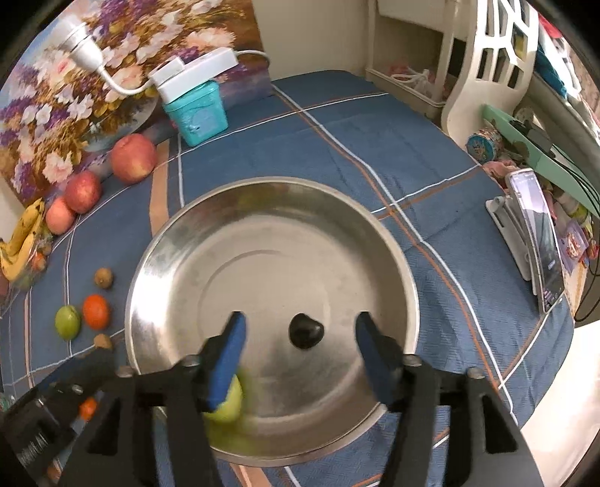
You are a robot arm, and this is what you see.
Taking depth into account, the dark fruit located at 306,332 and the steel bowl located at 338,232 are 8.6 cm apart.
The steel bowl located at 338,232 has a depth from the camera of 19.1 cm.
The direct distance between the teal tin located at 197,111 and the spot at 161,132 works out to 11.5 cm.
The camera is separated from the spot at 330,159 by 23.8 cm.
A straight line from the spot at 330,159 to the spot at 173,76 would be 23.1 cm long.
Measured from the camera, the closer of the dark fruit located at 306,332 and the spot at 173,76 is the dark fruit located at 306,332.
Ranking the spot at 161,132 and the teal tin located at 197,111 by depth, the farther comes out as the spot at 161,132.
